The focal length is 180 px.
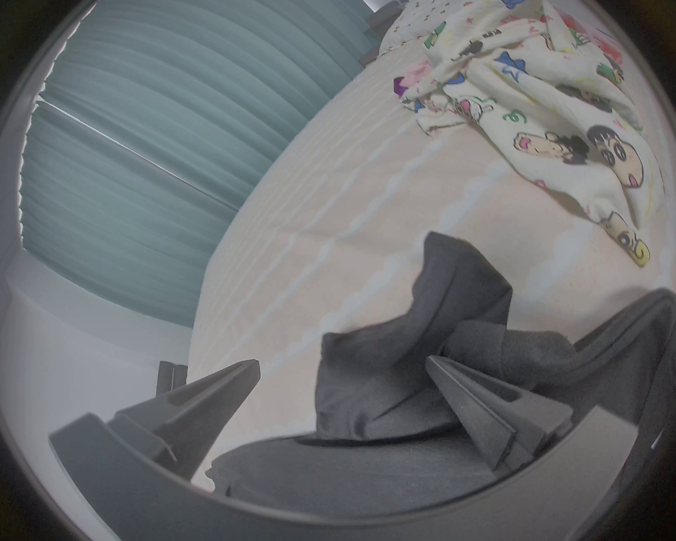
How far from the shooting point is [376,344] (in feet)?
0.357

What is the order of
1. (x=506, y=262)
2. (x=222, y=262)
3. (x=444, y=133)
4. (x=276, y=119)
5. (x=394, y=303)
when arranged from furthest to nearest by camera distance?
(x=276, y=119)
(x=222, y=262)
(x=444, y=133)
(x=394, y=303)
(x=506, y=262)

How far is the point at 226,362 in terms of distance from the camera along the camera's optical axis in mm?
295

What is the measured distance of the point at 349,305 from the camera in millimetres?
154

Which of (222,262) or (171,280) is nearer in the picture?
(222,262)

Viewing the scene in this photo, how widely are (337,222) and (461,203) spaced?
0.442ft

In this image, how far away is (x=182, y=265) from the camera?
135.6 centimetres

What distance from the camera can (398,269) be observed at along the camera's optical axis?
13.6cm

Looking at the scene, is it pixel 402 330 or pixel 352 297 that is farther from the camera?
pixel 352 297

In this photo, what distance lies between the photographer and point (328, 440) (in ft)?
0.344

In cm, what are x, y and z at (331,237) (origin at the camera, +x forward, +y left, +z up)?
(21.0, 0.7, 3.9)

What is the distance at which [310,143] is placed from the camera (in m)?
0.488

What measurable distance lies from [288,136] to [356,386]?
4.416 feet

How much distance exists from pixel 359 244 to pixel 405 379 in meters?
0.122

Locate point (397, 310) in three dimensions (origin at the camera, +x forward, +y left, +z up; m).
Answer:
(0.124, -0.042, -0.028)

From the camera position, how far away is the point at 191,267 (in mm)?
1403

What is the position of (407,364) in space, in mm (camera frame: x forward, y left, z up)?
(93, -40, -53)

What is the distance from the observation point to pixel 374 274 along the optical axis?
149mm

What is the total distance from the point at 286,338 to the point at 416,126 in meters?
0.305

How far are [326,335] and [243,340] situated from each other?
21.3 centimetres

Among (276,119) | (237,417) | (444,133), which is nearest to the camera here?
(444,133)

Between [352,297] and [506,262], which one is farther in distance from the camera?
[352,297]

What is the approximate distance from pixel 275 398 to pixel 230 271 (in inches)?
17.35
